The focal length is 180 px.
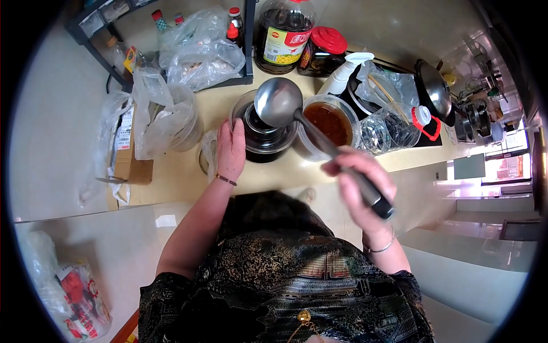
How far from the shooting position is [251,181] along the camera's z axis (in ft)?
1.684

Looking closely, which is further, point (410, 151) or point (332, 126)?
point (410, 151)

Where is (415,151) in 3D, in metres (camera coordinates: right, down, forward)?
(0.679, -0.104, 0.664)

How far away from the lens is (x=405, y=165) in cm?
62.6

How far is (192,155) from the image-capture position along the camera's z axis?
49.4 centimetres

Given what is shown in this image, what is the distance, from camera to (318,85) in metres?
0.581

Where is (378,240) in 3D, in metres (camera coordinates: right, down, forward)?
(0.154, 0.103, 0.222)

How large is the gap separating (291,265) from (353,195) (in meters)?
0.120

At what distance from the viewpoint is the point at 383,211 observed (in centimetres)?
16.6

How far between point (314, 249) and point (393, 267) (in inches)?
6.87

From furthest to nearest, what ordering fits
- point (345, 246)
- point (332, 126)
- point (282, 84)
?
1. point (332, 126)
2. point (282, 84)
3. point (345, 246)

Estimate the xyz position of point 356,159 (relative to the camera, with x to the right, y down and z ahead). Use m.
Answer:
(0.086, -0.014, 0.178)

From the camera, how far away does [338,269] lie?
20.5 cm

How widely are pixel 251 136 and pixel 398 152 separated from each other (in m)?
0.648

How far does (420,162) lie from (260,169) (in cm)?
76.3

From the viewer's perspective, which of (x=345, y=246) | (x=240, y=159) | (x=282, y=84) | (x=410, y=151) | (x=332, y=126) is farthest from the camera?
(x=410, y=151)

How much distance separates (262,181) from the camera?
524mm

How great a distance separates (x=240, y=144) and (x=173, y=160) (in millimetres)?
307

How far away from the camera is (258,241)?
0.770 ft

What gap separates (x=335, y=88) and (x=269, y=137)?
29.6 cm

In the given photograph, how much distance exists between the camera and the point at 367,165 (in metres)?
0.173

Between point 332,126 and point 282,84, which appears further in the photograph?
point 332,126
